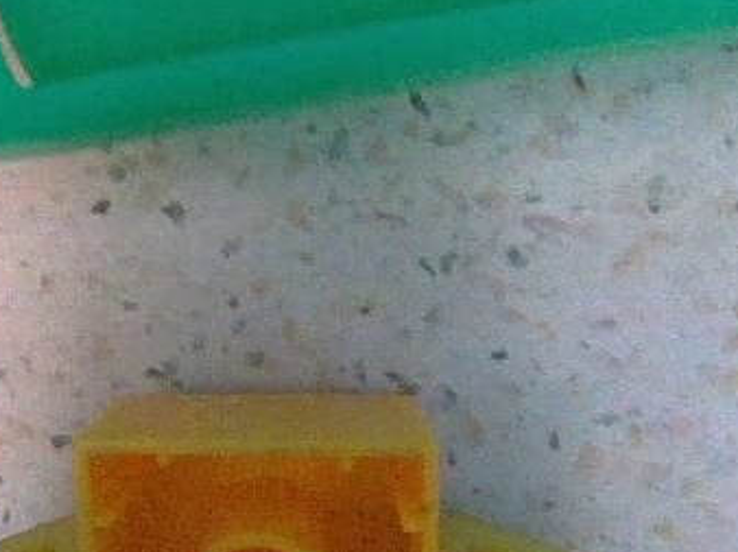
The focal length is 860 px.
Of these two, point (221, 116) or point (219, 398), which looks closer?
point (221, 116)

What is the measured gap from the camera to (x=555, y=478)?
0.320ft

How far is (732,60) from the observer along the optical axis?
0.307 ft

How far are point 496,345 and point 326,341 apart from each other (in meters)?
0.019

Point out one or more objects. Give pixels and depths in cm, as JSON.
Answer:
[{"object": "yellow-orange brick", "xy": [258, 476], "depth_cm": 9.1}]

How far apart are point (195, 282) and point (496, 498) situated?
0.041m

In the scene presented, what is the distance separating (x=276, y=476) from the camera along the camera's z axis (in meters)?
0.091

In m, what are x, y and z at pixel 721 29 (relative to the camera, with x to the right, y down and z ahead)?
(0.025, -0.017, 0.063)

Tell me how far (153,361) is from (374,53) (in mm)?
51

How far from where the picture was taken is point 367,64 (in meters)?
0.061

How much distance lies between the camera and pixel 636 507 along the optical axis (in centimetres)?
9.8

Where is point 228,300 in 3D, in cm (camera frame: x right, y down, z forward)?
(-1.6, 0.3, 9.6)

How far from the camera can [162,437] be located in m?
0.077

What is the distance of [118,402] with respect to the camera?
8.9 centimetres

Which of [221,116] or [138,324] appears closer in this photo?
[221,116]

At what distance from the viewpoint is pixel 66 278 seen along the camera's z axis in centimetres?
9.5

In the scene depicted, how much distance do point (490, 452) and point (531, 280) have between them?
19mm
